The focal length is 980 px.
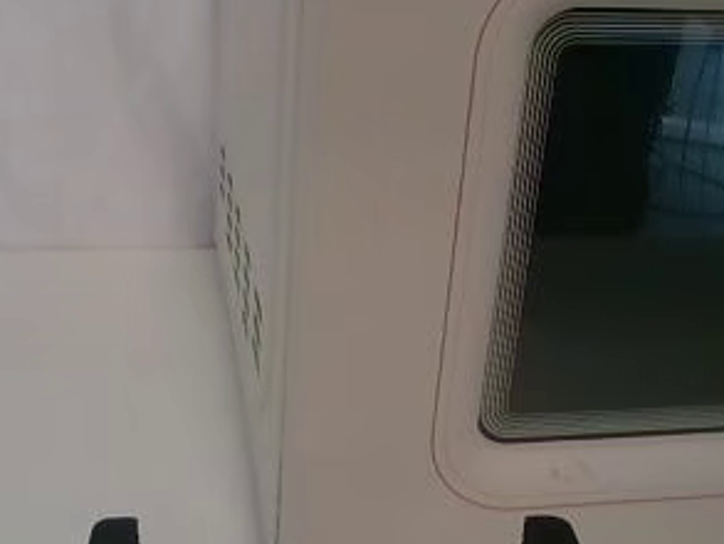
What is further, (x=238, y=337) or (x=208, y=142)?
(x=208, y=142)

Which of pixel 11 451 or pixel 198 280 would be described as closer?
pixel 11 451

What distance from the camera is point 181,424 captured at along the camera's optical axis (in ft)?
1.37

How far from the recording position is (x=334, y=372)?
263mm

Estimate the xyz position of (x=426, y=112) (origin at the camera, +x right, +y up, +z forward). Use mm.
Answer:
(15, 38, 233)

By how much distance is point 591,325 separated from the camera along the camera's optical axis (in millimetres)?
278

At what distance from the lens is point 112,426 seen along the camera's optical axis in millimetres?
412

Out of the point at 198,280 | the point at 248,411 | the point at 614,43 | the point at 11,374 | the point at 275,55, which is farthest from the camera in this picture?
the point at 198,280

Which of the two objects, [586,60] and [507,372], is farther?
[507,372]

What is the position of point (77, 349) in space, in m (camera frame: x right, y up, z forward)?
(-0.136, -0.037, 0.463)

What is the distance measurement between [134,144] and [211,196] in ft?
0.17

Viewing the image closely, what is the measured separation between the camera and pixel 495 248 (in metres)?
0.26

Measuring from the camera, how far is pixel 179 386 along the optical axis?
1.452 feet

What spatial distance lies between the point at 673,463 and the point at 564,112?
119mm

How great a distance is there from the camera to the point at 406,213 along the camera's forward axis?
0.24m

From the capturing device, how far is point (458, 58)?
22.8 centimetres

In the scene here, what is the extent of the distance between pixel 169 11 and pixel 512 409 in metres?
0.32

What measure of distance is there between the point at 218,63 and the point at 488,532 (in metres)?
0.29

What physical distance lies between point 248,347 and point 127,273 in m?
0.18

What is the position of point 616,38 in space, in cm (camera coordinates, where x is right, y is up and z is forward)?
(6.1, 5.6, 23.8)

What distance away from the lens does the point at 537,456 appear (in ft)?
0.95

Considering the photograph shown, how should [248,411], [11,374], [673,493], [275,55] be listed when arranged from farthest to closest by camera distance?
1. [11,374]
2. [248,411]
3. [673,493]
4. [275,55]

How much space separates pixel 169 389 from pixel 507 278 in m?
0.22
